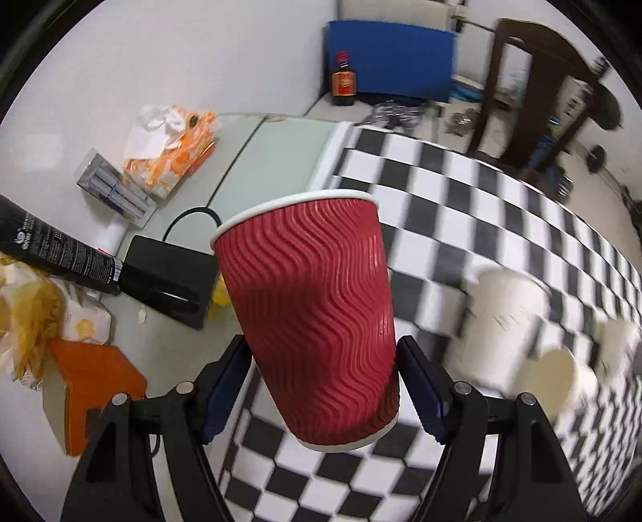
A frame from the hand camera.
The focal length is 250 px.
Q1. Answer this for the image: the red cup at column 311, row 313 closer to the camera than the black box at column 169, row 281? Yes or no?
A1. yes

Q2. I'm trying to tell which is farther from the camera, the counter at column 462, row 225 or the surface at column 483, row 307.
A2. counter at column 462, row 225

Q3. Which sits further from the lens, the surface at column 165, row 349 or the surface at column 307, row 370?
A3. surface at column 165, row 349

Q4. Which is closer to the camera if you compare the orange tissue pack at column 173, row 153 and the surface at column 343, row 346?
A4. surface at column 343, row 346

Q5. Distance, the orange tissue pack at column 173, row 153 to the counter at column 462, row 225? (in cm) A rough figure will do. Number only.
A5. 34

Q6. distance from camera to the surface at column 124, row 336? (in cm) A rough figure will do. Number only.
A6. 22

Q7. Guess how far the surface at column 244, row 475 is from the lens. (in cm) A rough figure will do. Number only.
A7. 17

